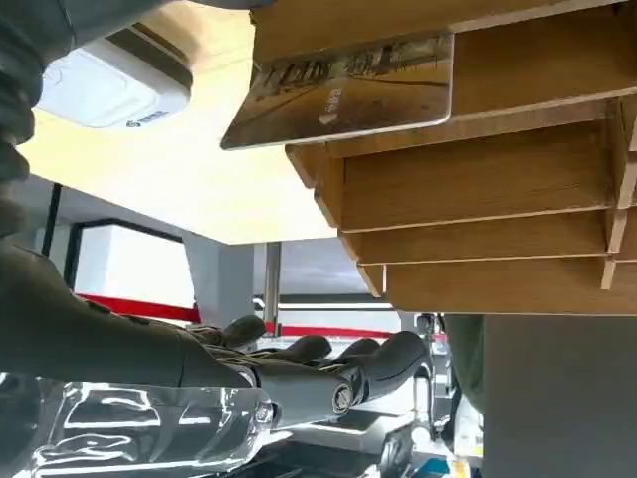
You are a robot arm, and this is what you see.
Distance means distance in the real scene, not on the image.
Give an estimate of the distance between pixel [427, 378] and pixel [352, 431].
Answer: 5.933 meters
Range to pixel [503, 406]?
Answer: 0.269 meters
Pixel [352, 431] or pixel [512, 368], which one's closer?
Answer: pixel [512, 368]
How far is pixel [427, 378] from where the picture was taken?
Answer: 2.046 meters
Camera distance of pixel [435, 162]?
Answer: 0.176 meters
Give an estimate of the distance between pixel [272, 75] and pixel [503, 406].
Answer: 0.248 meters
